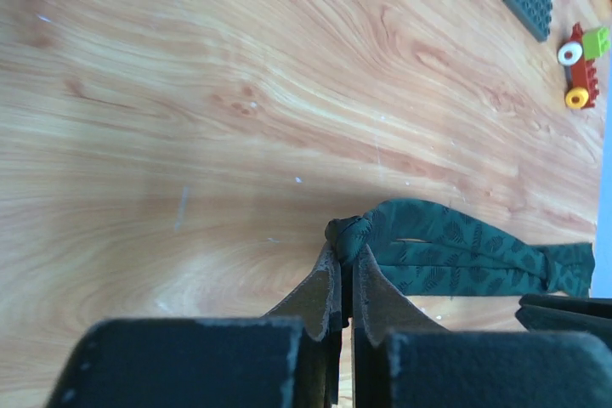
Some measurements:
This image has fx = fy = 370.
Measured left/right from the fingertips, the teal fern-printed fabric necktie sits 0.086 m right.
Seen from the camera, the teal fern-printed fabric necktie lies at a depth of 0.330 m.
